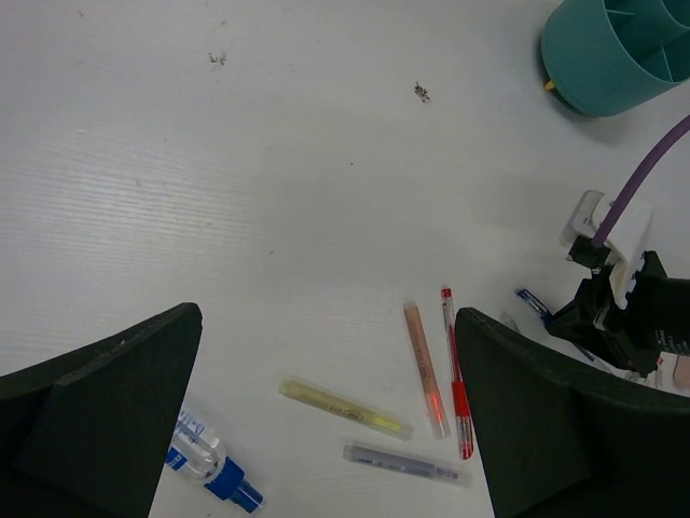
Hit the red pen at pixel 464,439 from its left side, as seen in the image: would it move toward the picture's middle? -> no
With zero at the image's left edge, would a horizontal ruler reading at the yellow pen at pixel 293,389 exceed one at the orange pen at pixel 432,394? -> no
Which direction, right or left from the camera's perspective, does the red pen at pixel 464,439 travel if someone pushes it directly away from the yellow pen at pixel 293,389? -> right
